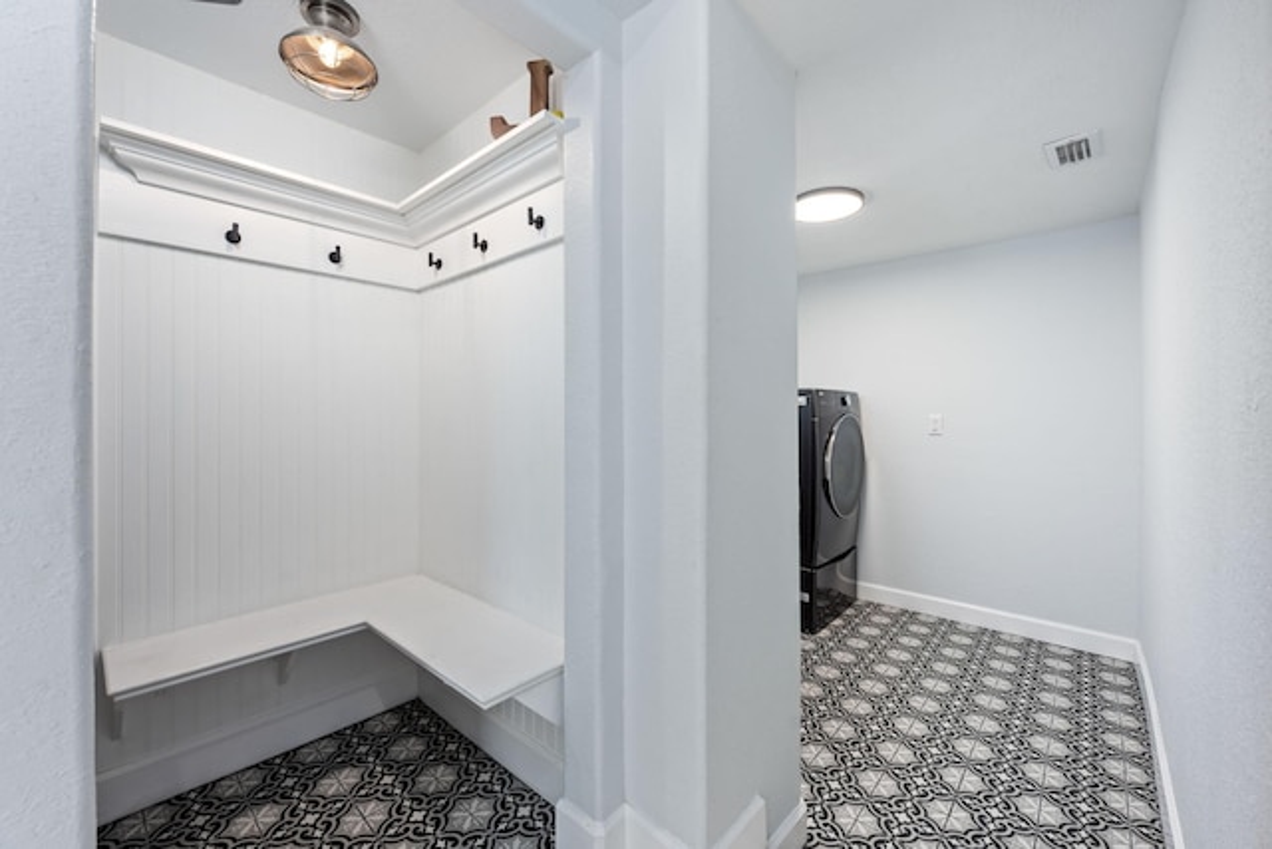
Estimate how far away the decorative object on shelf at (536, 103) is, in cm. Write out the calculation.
Edges: (548, 60), (494, 139)
Actual size ~ 30.3 cm
Size in pixels = sqrt((548 - 494)**2 + (139 - 60)**2) = 96 px
Focal length ~ 540 px
Distance from the camera = focal length * actual size / size in pixels = 540 * 30.3 / 96 = 170.4 cm
